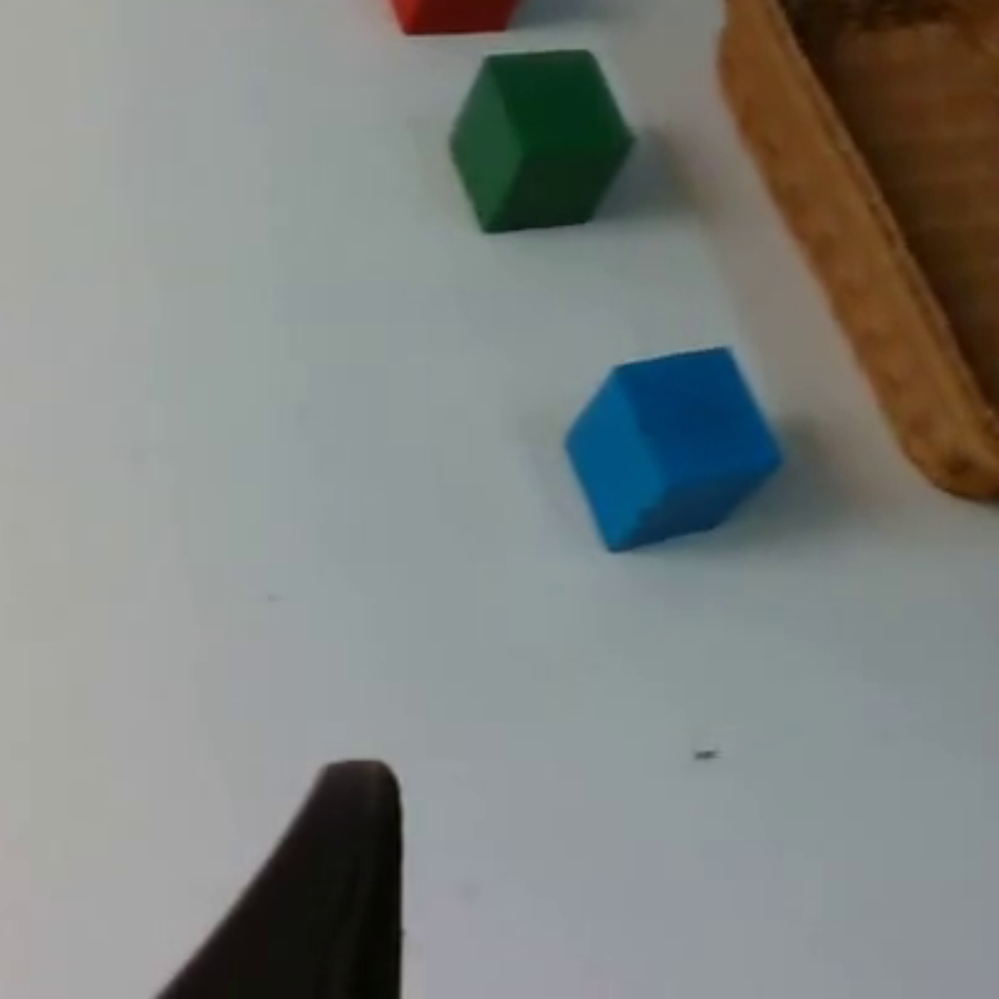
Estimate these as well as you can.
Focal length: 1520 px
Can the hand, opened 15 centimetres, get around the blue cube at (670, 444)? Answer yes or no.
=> yes
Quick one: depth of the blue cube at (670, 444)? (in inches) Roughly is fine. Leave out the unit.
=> 20
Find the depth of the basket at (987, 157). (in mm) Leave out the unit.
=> 721
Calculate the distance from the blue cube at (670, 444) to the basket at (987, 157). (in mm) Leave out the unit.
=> 301
